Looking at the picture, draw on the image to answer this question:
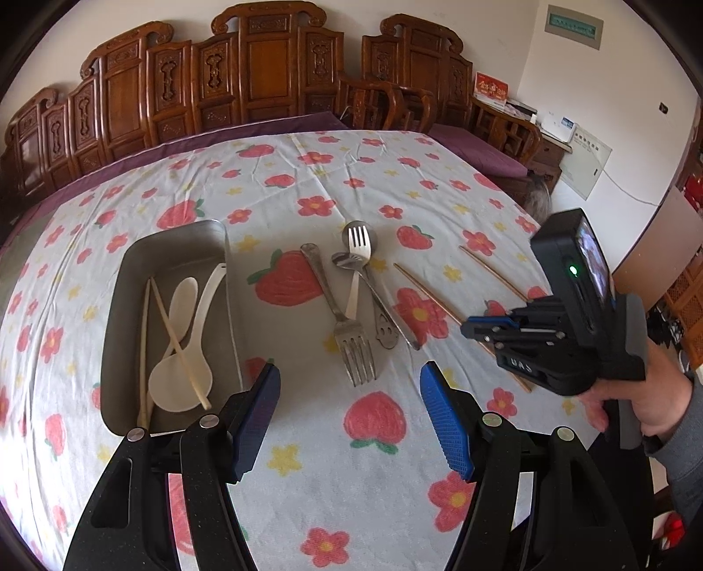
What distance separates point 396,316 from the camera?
0.26 metres

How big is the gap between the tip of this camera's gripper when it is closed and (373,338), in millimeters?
118

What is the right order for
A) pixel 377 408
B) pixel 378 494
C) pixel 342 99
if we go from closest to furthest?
pixel 378 494 → pixel 377 408 → pixel 342 99

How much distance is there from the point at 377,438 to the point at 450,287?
0.19 meters

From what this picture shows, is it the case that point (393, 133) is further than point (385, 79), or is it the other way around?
point (385, 79)

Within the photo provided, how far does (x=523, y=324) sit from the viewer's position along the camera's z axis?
0.21m

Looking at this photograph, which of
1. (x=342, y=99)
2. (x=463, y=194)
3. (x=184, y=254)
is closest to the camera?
(x=184, y=254)

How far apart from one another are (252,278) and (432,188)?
0.35 metres

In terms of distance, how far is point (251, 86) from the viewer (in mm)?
857

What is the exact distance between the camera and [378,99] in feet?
2.50

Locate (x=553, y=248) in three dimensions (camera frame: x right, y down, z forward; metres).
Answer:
(0.114, -0.028, 0.119)

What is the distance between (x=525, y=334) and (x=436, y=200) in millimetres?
311

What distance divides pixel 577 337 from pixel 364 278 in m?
0.21

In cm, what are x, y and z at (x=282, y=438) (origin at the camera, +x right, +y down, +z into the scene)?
(-5.2, 10.7, 18.2)

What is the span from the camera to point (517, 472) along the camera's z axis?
49mm

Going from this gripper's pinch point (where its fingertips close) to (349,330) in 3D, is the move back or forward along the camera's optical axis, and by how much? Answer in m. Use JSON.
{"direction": "forward", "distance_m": 0.101}

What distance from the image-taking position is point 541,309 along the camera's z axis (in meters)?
0.20

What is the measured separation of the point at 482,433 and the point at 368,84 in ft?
3.47

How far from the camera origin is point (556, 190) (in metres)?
1.33

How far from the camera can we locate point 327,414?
0.20 metres

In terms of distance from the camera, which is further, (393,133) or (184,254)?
(393,133)

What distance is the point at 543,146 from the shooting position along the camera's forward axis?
3.477 ft

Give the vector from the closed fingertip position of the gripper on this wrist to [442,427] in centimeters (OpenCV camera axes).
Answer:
(3.4, 1.3, -4.2)

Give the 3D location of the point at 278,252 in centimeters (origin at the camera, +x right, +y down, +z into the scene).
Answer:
(-8.4, -5.3, 30.2)

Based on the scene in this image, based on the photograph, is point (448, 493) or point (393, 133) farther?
point (393, 133)

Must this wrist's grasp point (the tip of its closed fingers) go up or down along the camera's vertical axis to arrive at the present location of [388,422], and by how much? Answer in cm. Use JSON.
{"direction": "down", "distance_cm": 6.4}

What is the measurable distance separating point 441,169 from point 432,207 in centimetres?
19.0
